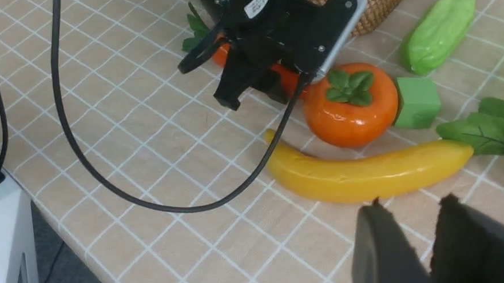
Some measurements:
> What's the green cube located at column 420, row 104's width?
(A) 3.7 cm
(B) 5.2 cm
A
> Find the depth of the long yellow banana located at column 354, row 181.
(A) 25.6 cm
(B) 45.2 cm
B
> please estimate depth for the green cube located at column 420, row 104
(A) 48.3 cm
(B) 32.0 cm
A
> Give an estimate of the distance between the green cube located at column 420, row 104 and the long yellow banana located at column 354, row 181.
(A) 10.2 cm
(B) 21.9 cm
A
